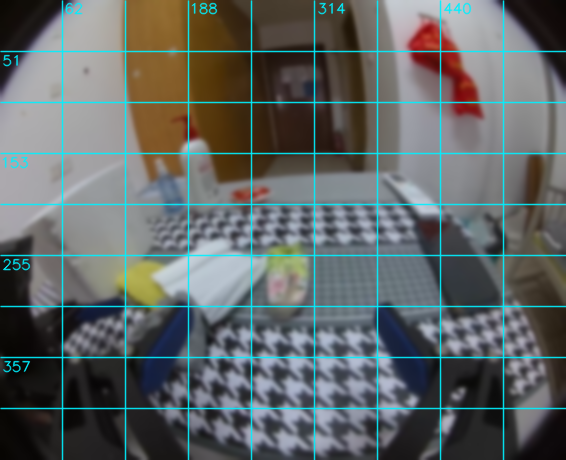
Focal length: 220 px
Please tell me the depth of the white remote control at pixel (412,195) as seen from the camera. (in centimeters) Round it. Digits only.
33
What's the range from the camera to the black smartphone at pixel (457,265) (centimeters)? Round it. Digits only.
20
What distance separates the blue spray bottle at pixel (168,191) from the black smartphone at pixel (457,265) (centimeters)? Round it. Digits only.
54
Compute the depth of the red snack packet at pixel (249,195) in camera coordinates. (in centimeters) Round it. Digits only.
39
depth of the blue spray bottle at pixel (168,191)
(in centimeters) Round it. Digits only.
43
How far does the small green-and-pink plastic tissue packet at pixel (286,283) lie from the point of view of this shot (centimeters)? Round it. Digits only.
20
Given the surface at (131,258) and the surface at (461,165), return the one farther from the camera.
surface at (461,165)
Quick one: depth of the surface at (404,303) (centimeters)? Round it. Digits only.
19
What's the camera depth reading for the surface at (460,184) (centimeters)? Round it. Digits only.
108
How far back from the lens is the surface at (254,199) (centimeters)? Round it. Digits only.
40
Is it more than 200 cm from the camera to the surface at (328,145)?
Yep
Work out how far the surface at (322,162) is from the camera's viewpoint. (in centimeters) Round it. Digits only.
318
